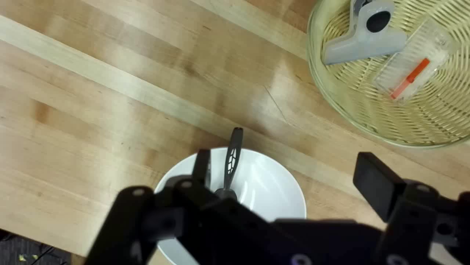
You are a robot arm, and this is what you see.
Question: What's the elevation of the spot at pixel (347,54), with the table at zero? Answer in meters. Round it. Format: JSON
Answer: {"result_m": 0.03}

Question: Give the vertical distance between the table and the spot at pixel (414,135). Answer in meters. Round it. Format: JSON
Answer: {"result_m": 0.05}

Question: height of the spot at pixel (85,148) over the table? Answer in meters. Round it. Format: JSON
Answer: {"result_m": 0.00}

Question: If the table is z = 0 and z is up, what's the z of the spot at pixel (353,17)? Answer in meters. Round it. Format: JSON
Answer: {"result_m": 0.03}

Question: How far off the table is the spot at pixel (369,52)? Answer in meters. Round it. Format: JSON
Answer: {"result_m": 0.03}

